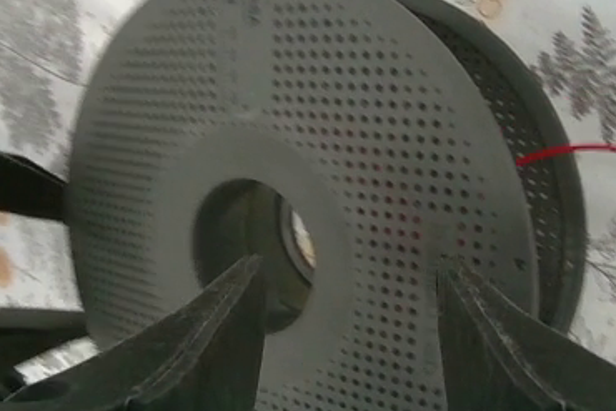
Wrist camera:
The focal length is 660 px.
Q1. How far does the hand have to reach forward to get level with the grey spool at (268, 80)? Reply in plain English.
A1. 7.8 centimetres ahead.

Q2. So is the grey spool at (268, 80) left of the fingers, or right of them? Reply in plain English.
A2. Left, no doubt.

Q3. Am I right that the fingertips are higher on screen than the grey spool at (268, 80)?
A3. No.

